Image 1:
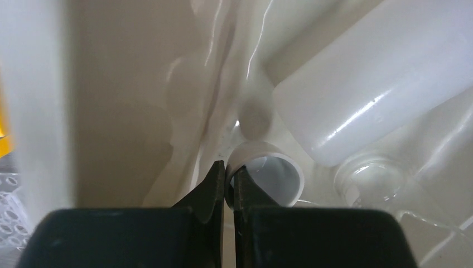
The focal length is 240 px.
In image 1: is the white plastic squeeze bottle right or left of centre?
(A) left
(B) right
(B) right
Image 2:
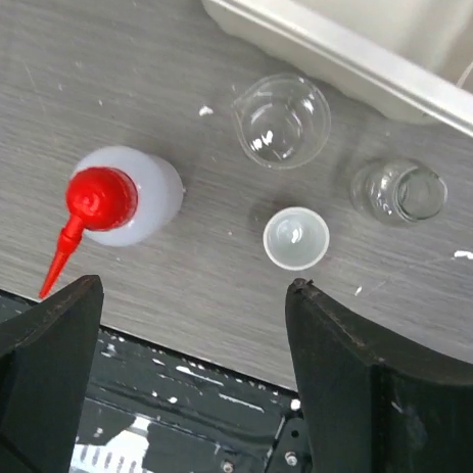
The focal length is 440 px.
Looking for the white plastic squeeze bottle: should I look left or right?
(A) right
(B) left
(B) left
